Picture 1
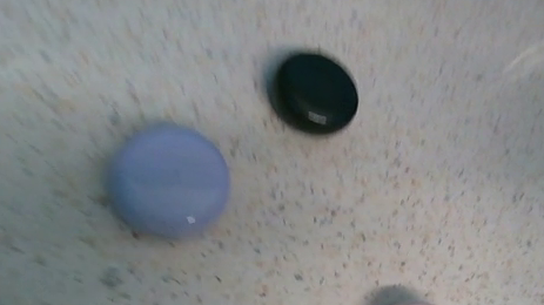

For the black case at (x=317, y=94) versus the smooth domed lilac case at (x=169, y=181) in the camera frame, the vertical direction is up.
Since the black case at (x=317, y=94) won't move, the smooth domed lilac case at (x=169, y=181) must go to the right in the image to meet it.
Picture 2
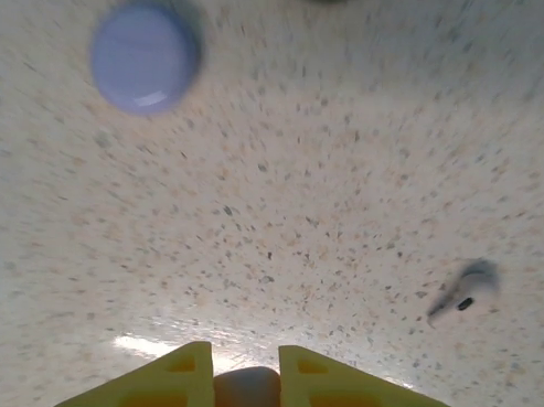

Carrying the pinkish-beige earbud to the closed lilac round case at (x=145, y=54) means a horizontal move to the left in the frame.
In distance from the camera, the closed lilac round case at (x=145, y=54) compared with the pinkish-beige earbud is farther.
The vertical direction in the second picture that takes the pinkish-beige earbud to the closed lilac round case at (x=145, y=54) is up.
